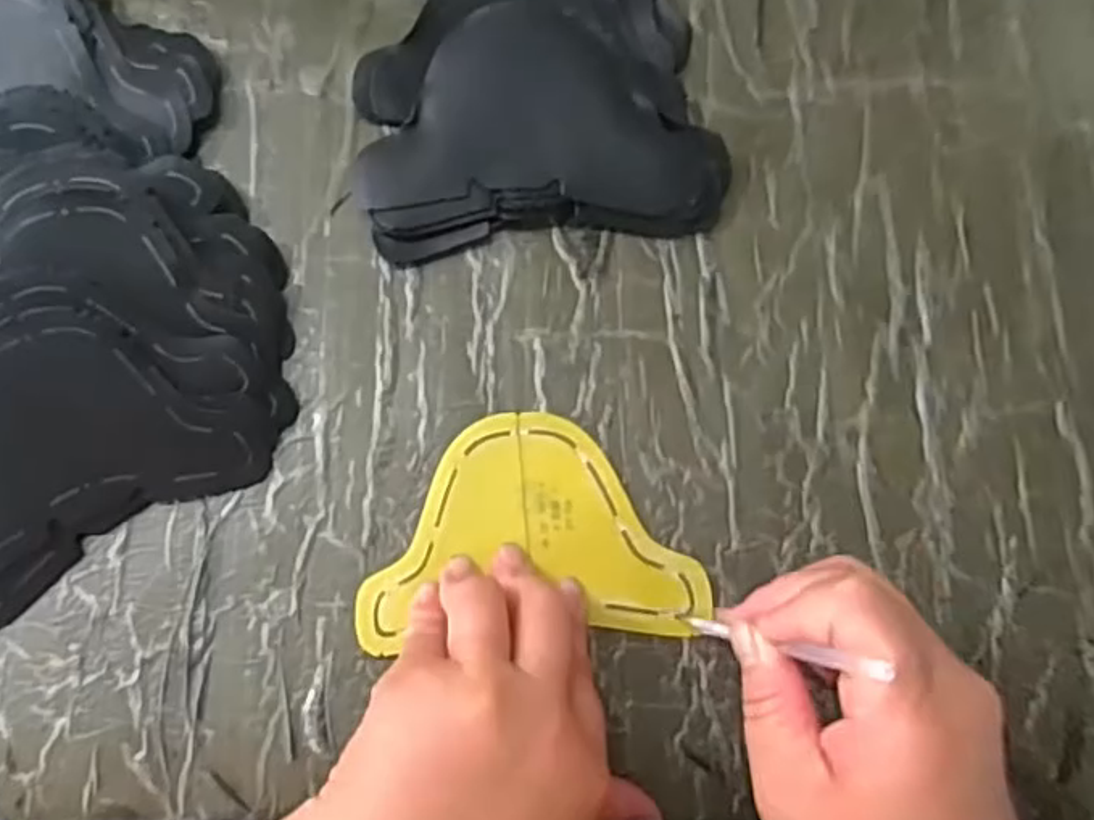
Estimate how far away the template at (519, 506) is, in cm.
36.2
